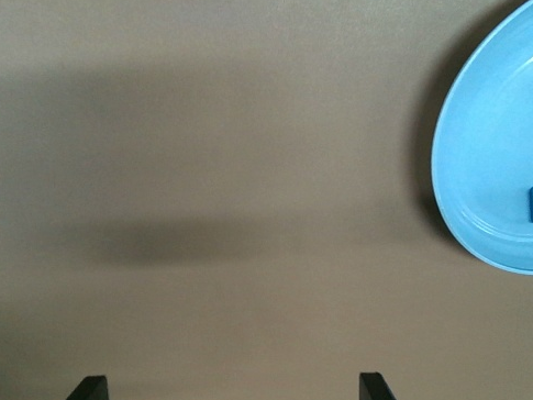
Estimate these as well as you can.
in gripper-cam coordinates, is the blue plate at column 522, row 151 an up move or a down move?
up

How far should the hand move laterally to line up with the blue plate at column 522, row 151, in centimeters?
right by 19.1 centimetres

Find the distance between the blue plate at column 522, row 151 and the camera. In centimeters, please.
29.0 centimetres

